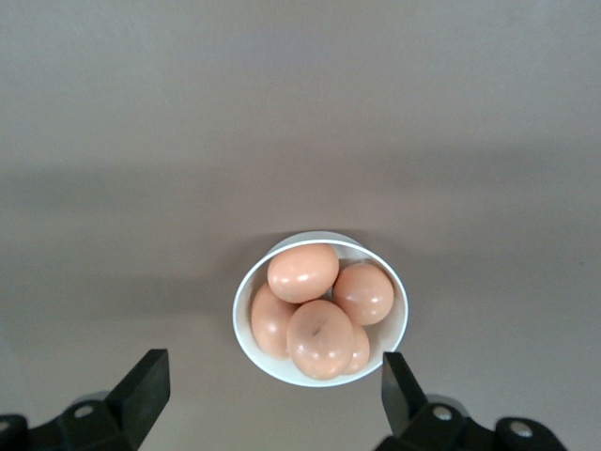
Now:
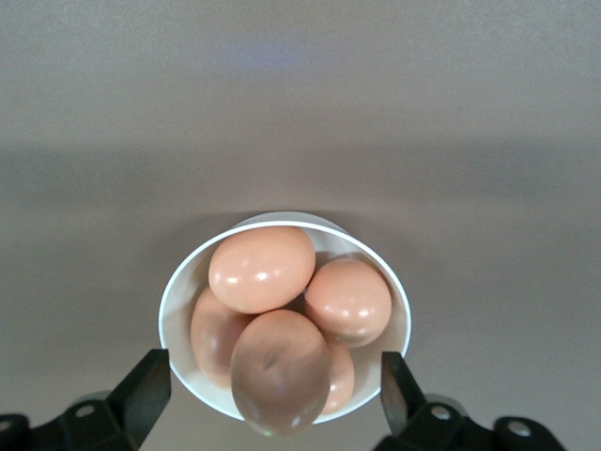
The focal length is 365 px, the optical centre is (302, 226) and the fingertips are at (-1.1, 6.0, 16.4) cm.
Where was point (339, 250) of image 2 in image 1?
[355, 257]
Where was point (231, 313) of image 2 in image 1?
[282, 304]
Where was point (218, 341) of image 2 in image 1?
[273, 324]
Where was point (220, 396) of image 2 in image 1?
[275, 364]
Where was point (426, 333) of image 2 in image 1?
[422, 316]
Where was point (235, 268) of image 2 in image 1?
[286, 272]
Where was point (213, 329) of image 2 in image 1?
[269, 316]
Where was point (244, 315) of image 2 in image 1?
[293, 304]
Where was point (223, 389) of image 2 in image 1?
[278, 359]
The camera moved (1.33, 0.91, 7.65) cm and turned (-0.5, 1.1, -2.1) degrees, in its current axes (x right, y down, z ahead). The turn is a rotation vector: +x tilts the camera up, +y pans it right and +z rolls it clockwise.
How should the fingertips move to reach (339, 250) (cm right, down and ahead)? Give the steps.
Match in image 1: (355, 257)
Lens distortion: small
With the camera's turn undone = (355, 257) rotated by (0.5, -1.1, 2.1) degrees = (347, 256)
Disparity in x = 347 - 339 = 8 px, too small to triangulate
Depth: about 19.1 cm
Right of the camera = (x - centre x) * depth / focal length = (339 - 302) * 19.1 / 365 = 1.9 cm
Down from the camera = (y - centre y) * depth / focal length = (250 - 226) * 19.1 / 365 = 1.3 cm
Offset = (right, down, depth) - fingertips = (1.9, 1.3, 19.1) - (-1.1, 6.0, 16.4) = (3.0, -4.7, 2.7) cm
Between the fingers? no
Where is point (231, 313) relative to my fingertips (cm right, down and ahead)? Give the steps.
Match in image 1: (282, 304)
Lens distortion: small
With the camera's turn undone = (282, 304) rotated by (0.5, -1.1, 2.1) degrees = (272, 300)
Disparity in x = 272 - 231 = 41 px
Pixels from centre = 272 - 302 = -30 px
Depth = (focal length * move right - pixels from centre * move ahead) / disparity = (365 * 1.33 - (-30) * 7.65) / 41 = (485.45 - (-229.5)) / 41 = 714.95 / 41 = 17.4 cm
Right of the camera = (x - centre x) * depth / focal length = (231 - 302) * 17.4 / 365 = -3.4 cm
Down from the camera = (y - centre y) * depth / focal length = (313 - 226) * 17.4 / 365 = 4.1 cm
Offset = (right, down, depth) - fingertips = (-3.4, 4.1, 17.4) - (-1.1, 6.0, 16.4) = (-2.3, -1.9, 1.0) cm
Between the fingers? maybe
